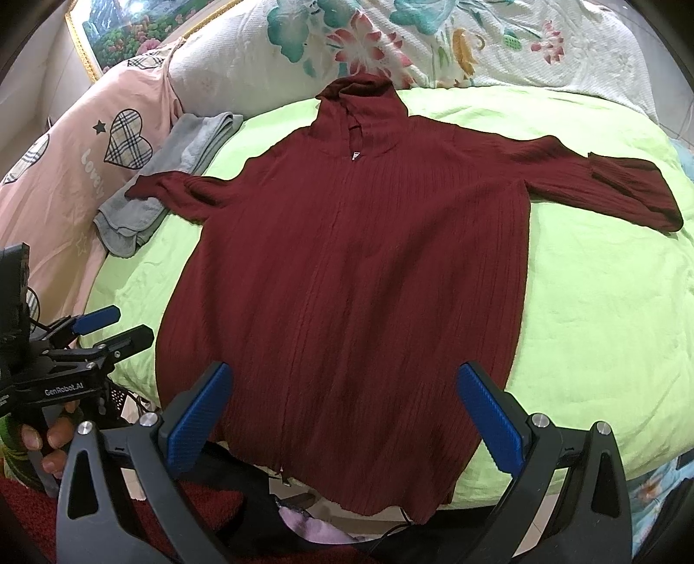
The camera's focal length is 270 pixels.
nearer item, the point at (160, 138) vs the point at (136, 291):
the point at (136, 291)
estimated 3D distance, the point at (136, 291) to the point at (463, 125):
646 millimetres
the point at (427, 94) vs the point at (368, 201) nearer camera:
the point at (368, 201)
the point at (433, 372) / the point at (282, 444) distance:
140 millimetres
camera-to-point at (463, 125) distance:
374 millimetres
